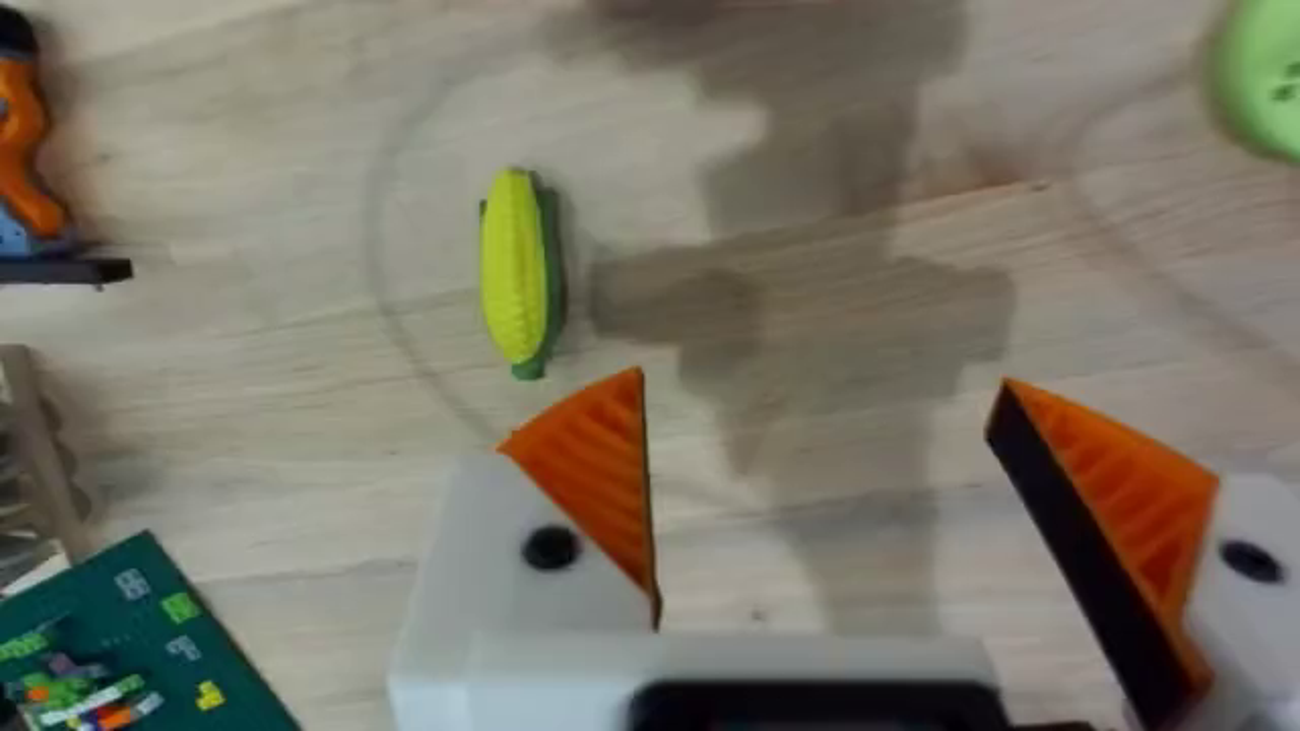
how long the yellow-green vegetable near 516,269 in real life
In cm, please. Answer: 9.3
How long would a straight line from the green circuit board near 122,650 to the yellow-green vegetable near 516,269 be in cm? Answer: 35.2
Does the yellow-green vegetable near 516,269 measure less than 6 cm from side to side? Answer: yes
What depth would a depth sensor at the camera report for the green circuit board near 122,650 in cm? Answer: 44.0
